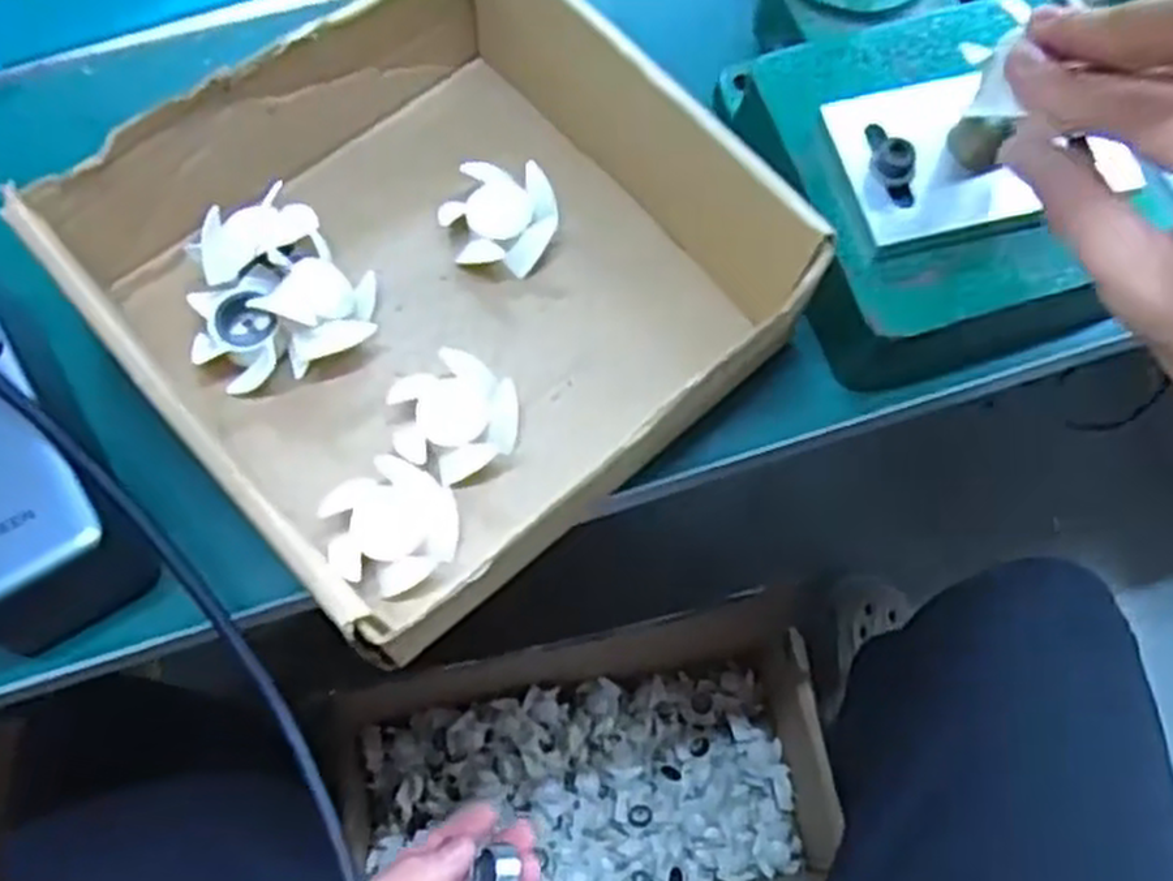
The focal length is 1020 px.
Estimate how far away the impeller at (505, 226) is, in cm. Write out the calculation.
Edge pixels: (437, 218), (559, 218)
True size ≈ 4.7 cm
Size in pixels = 559 − 437 = 122 px
Distance from the camera = focal length × true size / size in pixels = 1020 × 4.7 / 122 = 39.3 cm
